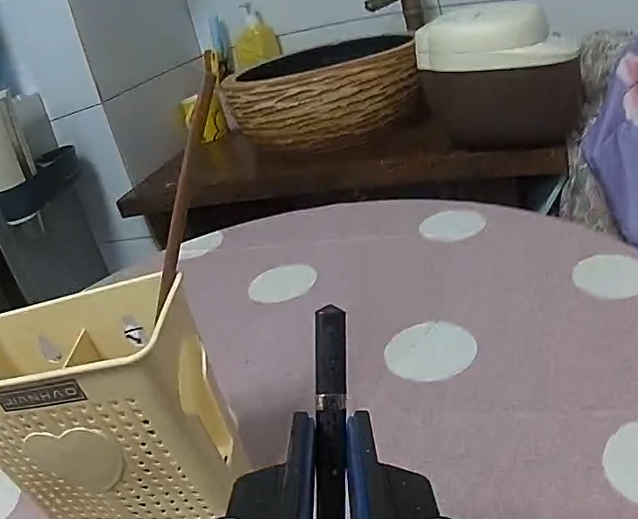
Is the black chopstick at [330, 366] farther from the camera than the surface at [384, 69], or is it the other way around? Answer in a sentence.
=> Of the black chopstick at [330, 366] and the surface at [384, 69], the more remote from the camera is the surface at [384, 69].
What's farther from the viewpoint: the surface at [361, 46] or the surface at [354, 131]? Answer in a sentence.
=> Given the surface at [361, 46] and the surface at [354, 131], the farther one from the lens is the surface at [361, 46].
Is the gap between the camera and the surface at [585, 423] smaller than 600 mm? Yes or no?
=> Yes
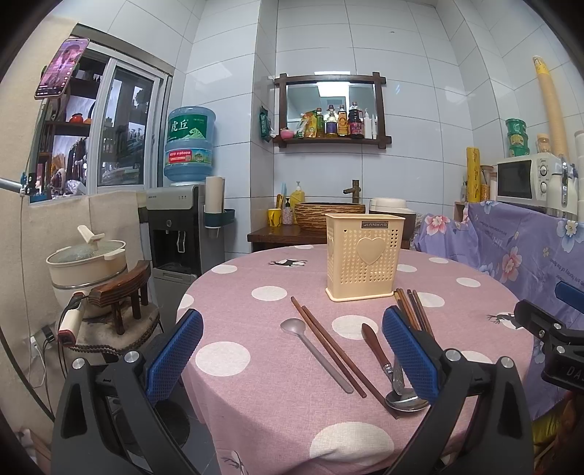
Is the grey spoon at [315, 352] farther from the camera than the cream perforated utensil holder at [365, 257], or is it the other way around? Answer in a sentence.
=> Of the grey spoon at [315, 352] and the cream perforated utensil holder at [365, 257], the more remote from the camera is the cream perforated utensil holder.
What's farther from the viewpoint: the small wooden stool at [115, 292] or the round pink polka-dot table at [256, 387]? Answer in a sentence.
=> Given the small wooden stool at [115, 292] and the round pink polka-dot table at [256, 387], the farther one from the lens is the small wooden stool.
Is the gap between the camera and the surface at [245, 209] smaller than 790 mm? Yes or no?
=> No
